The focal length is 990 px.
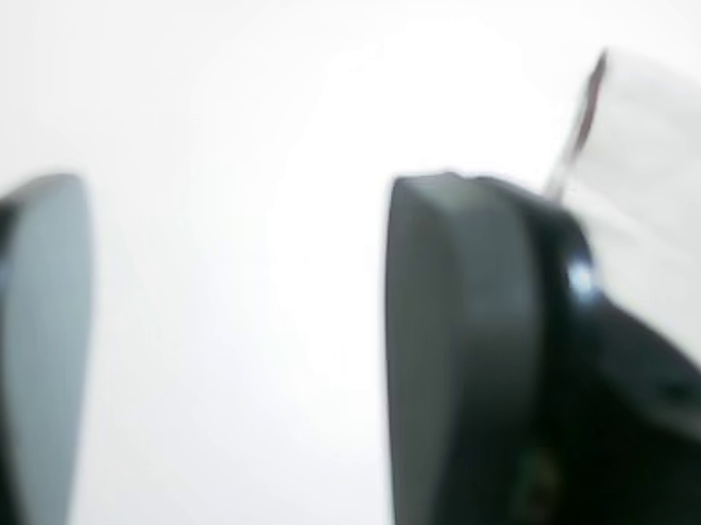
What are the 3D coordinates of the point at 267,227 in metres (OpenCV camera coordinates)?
(-0.023, -0.009, 0.257)

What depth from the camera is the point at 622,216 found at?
266mm

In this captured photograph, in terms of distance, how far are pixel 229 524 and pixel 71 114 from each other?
119 millimetres

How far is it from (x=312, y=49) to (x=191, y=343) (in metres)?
0.092

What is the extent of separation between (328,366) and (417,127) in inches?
2.84

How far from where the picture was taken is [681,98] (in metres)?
0.282

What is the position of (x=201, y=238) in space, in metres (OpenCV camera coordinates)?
(-0.039, -0.006, 0.254)

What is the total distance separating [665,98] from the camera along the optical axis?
282 millimetres

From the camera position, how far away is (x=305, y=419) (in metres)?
0.238

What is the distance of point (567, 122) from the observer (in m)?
0.276

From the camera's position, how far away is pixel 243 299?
0.815 ft

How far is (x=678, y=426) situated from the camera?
8.0 centimetres

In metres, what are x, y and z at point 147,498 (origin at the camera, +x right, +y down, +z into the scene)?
(-0.049, 0.056, 0.228)

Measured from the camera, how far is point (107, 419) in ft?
0.768

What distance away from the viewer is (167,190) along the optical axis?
0.258m
